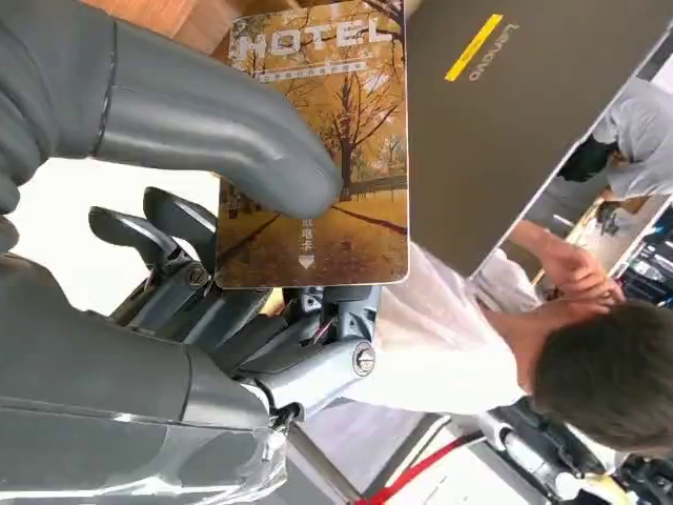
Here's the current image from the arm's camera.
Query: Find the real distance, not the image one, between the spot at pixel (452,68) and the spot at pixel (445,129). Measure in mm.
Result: It's about 69 mm.
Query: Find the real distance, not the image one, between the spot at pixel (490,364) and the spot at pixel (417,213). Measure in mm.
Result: It's about 310 mm.
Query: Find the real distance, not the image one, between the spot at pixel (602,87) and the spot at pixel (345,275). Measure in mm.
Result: It's about 324 mm.
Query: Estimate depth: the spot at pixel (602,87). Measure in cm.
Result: 34.3 cm or so.
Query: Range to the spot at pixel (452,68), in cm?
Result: The spot at pixel (452,68) sits about 43.6 cm away.
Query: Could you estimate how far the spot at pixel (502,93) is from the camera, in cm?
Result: The camera is 39.4 cm from the spot at pixel (502,93).
